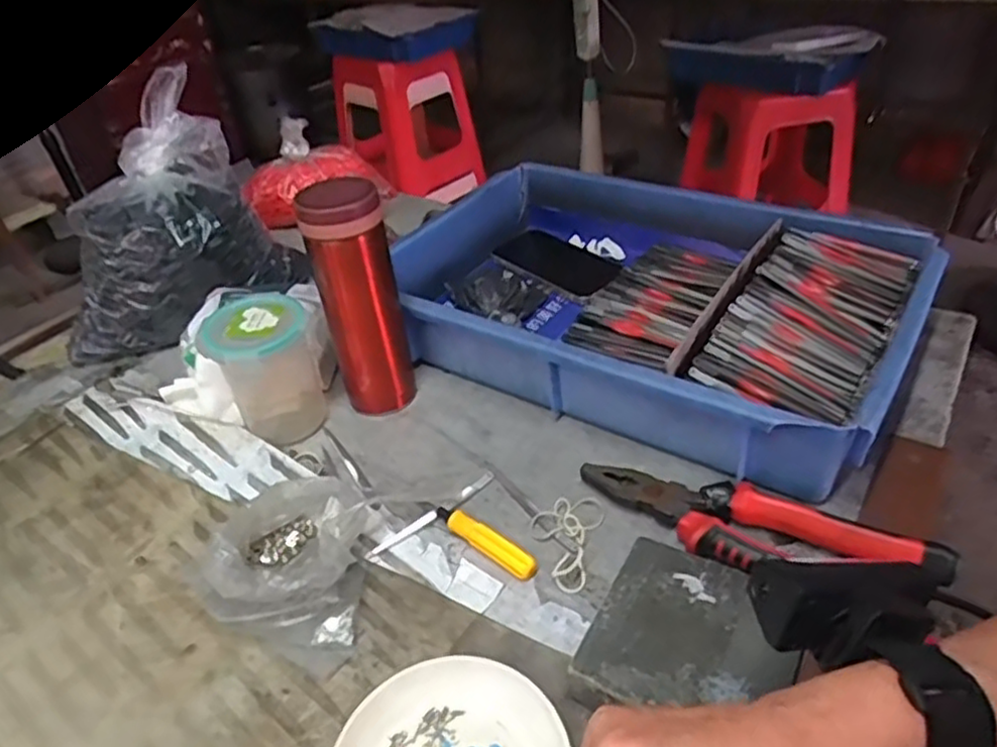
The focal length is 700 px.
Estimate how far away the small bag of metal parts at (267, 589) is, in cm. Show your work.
Endpoints: (313, 476), (313, 676)
True size ≈ 13.0 cm
Size in the image = 676 - 476 = 200 px
Distance = focal length · true size / size in the image = 700 · 13.0 / 200 = 45.5 cm
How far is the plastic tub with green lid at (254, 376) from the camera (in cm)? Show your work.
Endpoints: (229, 303), (315, 433)
True size ≈ 12.4 cm
Size in the image = √((315 - 229)² + (433 - 303)²) = 156 px
Distance = focal length · true size / size in the image = 700 · 12.4 / 156 = 55.6 cm
